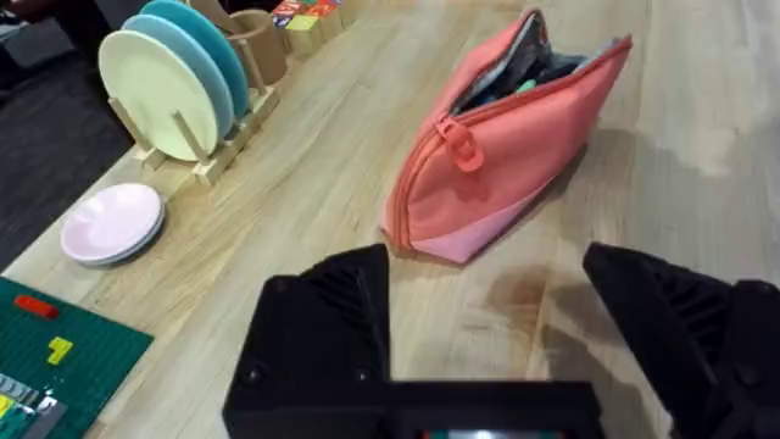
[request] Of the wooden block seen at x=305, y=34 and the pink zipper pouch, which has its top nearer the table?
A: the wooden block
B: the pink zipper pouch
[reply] A
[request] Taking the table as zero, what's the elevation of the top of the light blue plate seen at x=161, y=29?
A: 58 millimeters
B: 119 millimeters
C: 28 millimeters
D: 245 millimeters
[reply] B
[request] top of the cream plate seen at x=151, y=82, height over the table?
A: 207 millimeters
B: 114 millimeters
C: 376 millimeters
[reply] B
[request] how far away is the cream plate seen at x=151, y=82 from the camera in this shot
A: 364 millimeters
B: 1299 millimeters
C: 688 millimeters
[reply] A
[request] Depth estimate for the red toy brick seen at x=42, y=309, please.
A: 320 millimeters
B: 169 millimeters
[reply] A
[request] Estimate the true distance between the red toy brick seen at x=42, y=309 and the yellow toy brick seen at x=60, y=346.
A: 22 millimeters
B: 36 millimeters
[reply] B
